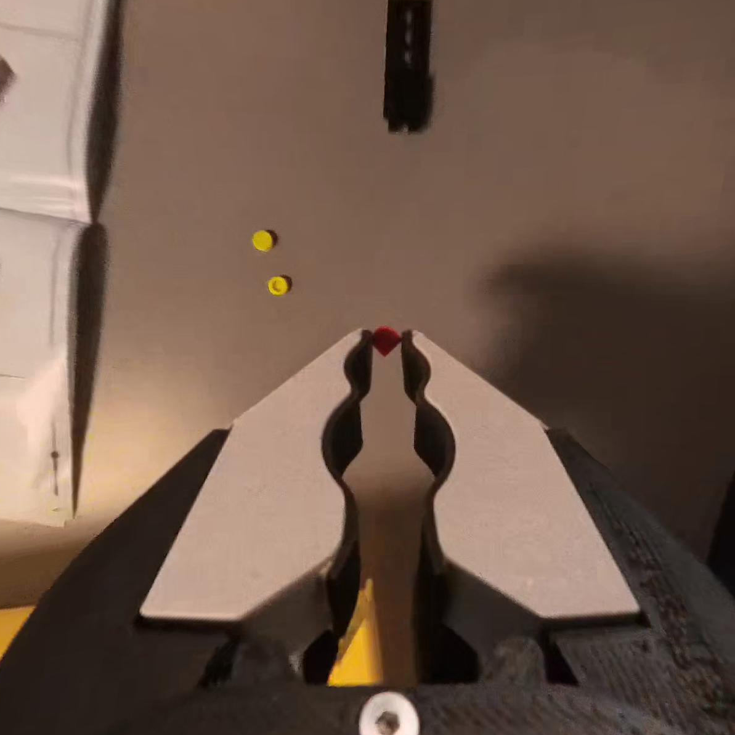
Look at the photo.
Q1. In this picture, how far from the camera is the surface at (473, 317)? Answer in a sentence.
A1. Judging by eye, the surface at (473, 317) is 8.5 inches from the camera.

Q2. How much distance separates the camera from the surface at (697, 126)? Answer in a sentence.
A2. The camera sees the surface at (697, 126) at a depth of 8.2 inches.

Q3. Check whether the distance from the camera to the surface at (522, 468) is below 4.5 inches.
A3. Yes

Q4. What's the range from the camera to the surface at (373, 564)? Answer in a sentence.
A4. From the viewpoint of this photo, the surface at (373, 564) is 8.7 inches away.

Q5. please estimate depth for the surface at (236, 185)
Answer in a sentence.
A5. Along the camera's viewing axis, the surface at (236, 185) is 8.5 inches out.

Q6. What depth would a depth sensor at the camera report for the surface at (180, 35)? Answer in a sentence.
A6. From where the picture was taken, the surface at (180, 35) is about 8.4 inches away.

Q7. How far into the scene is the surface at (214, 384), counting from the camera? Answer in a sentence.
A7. The distance from the camera to the surface at (214, 384) is 8.7 inches.

